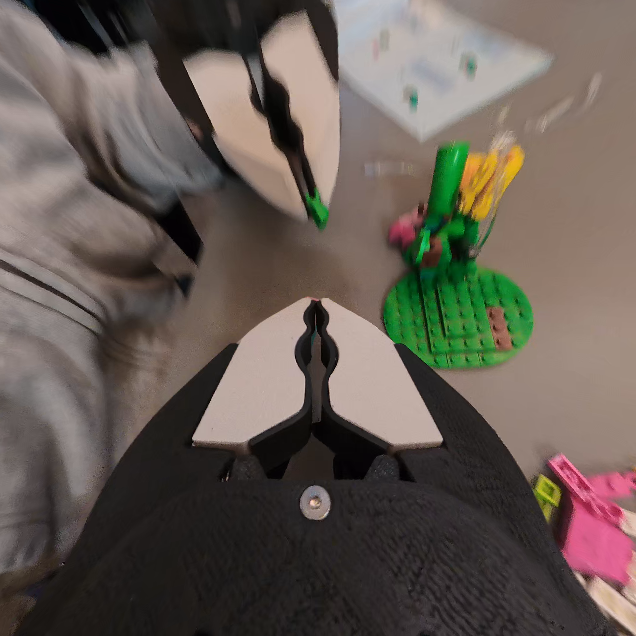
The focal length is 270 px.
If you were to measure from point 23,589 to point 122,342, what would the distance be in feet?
0.580

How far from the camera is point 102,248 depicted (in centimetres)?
19.4

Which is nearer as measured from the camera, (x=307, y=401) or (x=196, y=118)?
(x=307, y=401)

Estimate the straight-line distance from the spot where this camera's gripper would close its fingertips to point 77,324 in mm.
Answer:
148

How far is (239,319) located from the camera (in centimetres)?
19.0

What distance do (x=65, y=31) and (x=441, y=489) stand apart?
303.7 cm

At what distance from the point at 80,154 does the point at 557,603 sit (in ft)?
1.217

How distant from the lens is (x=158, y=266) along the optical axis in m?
0.323

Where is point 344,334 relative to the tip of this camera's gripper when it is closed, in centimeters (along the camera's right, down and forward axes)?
(1.1, 1.4, -4.4)

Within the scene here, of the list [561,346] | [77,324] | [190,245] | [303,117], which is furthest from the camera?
[190,245]

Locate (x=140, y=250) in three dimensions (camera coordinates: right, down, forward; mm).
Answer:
(-157, -59, 235)

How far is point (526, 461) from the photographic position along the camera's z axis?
0.126m

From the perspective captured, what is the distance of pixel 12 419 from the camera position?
13.9 centimetres

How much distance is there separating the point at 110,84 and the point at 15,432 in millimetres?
281

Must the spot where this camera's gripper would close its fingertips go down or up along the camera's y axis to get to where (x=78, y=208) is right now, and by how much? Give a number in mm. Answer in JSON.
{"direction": "up", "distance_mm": 67}

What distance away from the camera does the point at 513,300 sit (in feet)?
0.498

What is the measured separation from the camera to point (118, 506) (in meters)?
0.053

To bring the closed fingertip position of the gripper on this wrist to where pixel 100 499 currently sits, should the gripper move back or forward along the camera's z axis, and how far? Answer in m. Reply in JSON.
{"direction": "back", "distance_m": 0.090}

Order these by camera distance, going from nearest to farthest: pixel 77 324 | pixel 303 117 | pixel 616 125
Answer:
pixel 303 117 → pixel 77 324 → pixel 616 125

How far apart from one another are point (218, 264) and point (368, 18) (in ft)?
1.130

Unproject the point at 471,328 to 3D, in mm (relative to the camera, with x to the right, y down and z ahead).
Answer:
(83, 6, 143)

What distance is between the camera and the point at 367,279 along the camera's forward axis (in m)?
0.181

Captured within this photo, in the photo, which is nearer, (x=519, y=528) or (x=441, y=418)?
(x=519, y=528)

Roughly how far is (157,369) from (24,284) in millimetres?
117

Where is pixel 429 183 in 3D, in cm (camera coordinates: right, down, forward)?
(8.4, -10.1, 20.1)

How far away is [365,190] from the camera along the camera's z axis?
21.2cm

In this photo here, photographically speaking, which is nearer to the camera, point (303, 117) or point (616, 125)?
point (303, 117)
